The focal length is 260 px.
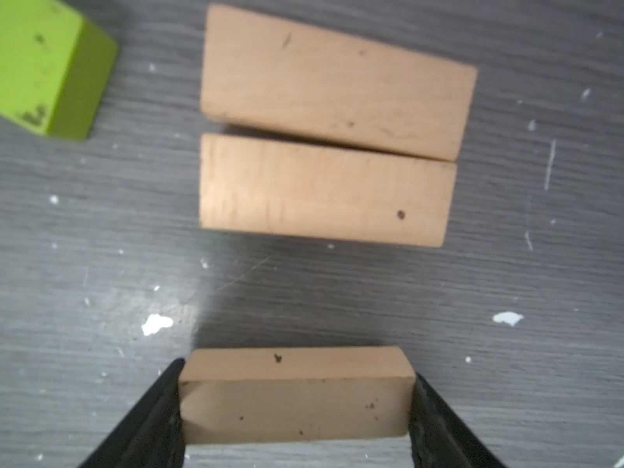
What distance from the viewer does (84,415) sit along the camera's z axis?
3.87 inches

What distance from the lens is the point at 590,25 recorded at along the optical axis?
89 millimetres

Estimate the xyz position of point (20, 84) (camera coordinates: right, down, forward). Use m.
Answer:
(-0.072, -0.035, 0.065)

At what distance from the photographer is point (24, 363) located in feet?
0.30

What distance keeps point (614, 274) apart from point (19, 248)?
222 mm

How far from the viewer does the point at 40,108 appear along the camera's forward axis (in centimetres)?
6.6

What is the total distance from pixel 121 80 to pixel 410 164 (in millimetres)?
90

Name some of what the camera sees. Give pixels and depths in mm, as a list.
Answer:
- plain tan plank (297,408): 83 mm

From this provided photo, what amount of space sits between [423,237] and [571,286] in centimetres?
7.8

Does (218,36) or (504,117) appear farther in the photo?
(504,117)

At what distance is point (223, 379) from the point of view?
0.08m

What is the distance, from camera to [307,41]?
0.07 m

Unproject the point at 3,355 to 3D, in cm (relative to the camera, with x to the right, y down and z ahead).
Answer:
(-10.9, 4.0, 9.2)

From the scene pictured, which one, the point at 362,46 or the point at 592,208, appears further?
the point at 592,208

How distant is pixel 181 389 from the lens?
0.260 ft

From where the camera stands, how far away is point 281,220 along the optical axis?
0.252 ft

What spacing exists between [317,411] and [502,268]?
86mm
